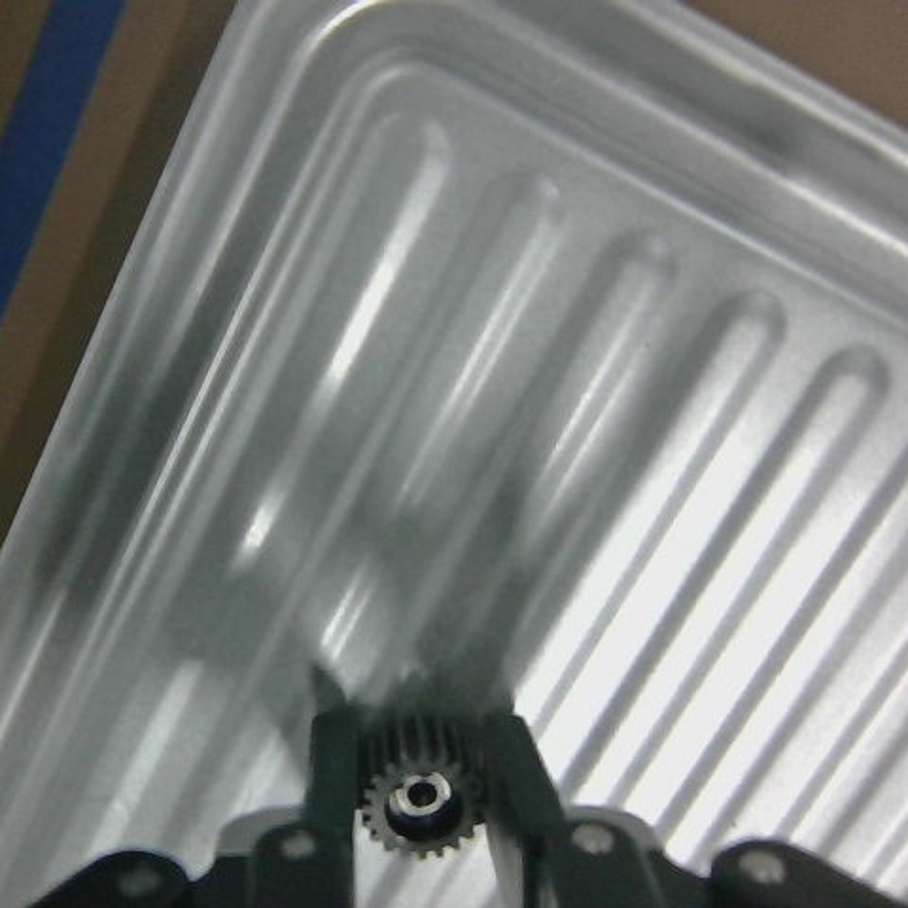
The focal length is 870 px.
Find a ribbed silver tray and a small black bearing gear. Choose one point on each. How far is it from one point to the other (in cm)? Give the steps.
Ribbed silver tray: at (519, 367), depth ≈ 13.9 cm
Small black bearing gear: at (420, 799), depth ≈ 14.9 cm
Difference in the image plane ≈ 7.4 cm
Depth difference = 14.9 − 13.9 = 1.0 cm
Total distance = √(difference in the image plane² + depth difference²) = √(7.4² + 1.0²) = 7.5 cm
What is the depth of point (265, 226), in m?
0.133
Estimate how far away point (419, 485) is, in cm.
14.3
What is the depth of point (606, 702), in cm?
15.2
